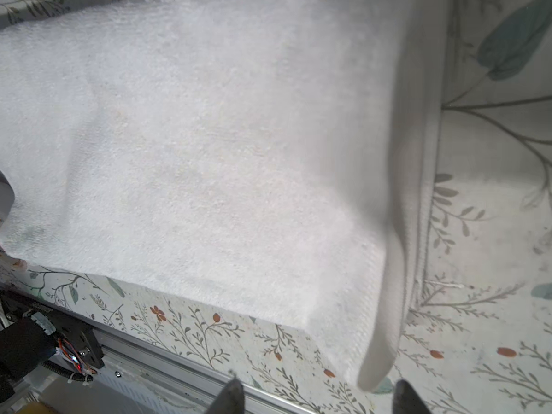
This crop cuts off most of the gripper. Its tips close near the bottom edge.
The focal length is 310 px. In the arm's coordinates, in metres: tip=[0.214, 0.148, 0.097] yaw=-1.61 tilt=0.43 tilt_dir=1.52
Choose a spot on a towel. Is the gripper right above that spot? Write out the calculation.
Towel: pixel (207, 124)
Spot straight below the gripper: (365, 290)
Error right in the image ≈ -0.084 m
Error up in the image ≈ 0.060 m
Image right, in the arm's axes = (cos(yaw), sin(yaw)) = (cos(-1.61), sin(-1.61)) = (-0.039, -0.999)
Image up, in the arm's axes = (-sin(yaw), cos(yaw)) = (0.999, -0.039)
Move = error right * image right + error up * image up = -0.084 * (-0.039, -0.999) + 0.060 * (0.999, -0.039) = (0.063, 0.082) m
Target = tip + move = (0.214, 0.148) + (0.063, 0.082) = (0.277, 0.230) m
Length of the move = sqrt(0.063^2 + 0.082^2) = 0.103 m
Lined up (within 0.02 m)? 0.103 >= 0.02, so no
